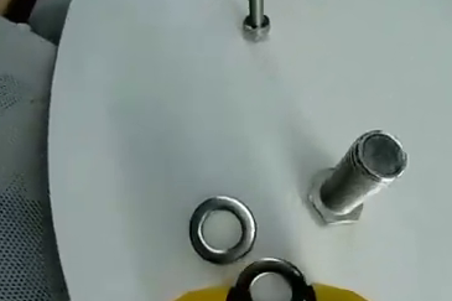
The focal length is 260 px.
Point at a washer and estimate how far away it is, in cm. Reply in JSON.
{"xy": [217, 203], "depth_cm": 13.9}
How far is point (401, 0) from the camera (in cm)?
20.2
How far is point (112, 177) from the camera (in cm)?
14.5
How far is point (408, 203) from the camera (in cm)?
13.8
